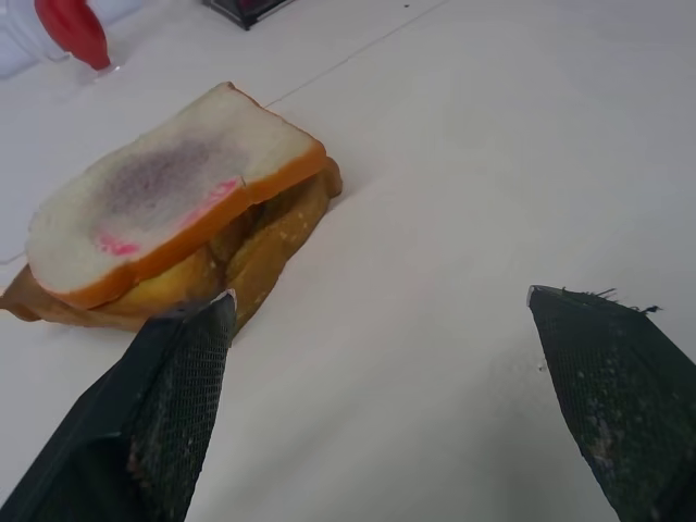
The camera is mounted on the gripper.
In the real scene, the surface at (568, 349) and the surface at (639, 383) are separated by 2.1 cm, point to point.
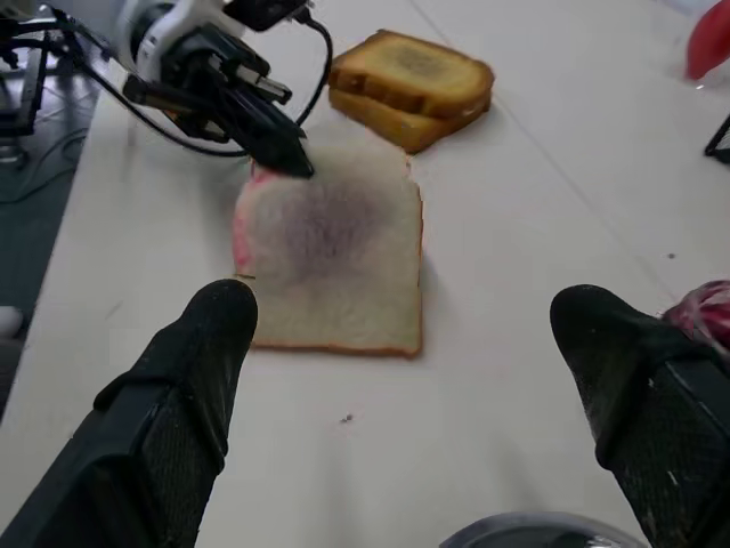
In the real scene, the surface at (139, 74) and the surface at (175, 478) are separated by 25.2 cm, point to point.
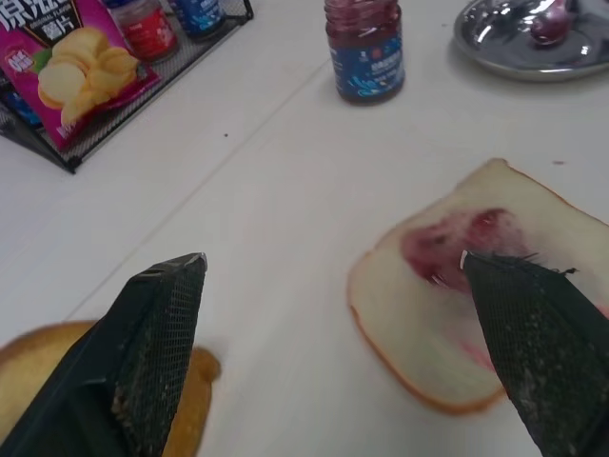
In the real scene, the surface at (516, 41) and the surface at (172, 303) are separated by 35.2 cm, point to point.
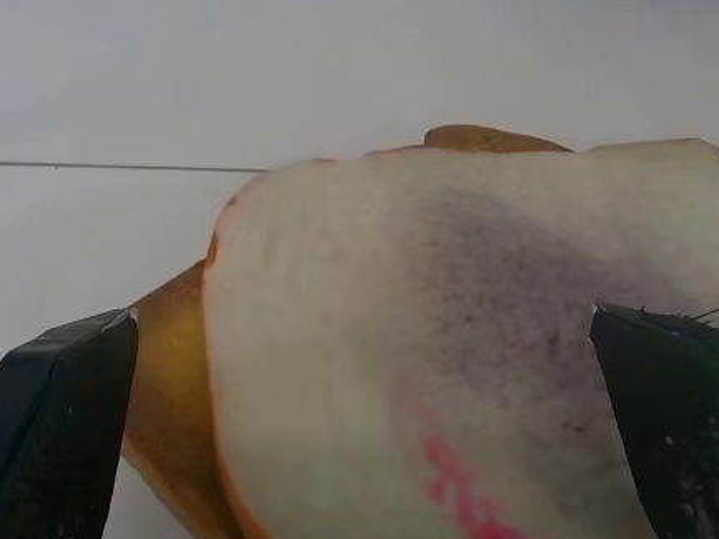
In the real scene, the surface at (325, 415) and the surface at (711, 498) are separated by 5.3 cm, point to point.
